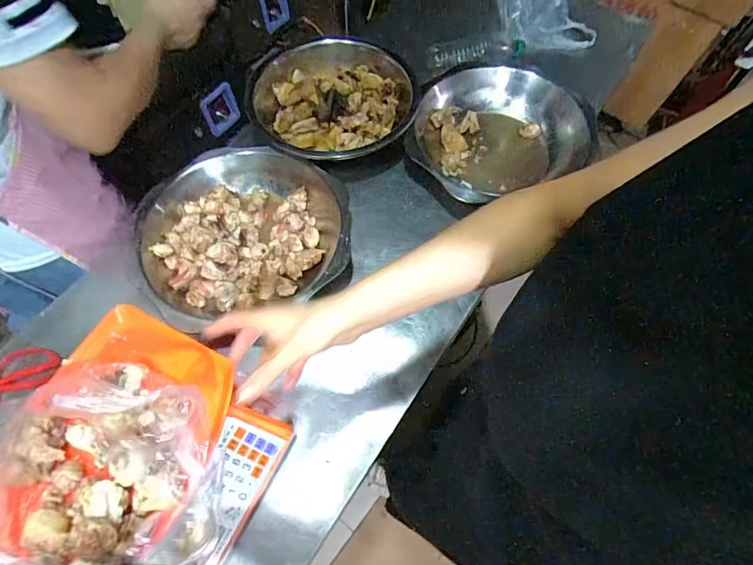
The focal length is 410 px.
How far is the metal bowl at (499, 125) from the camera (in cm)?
79.9
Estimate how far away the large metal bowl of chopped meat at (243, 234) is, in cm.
70.0
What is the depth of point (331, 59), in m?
0.77
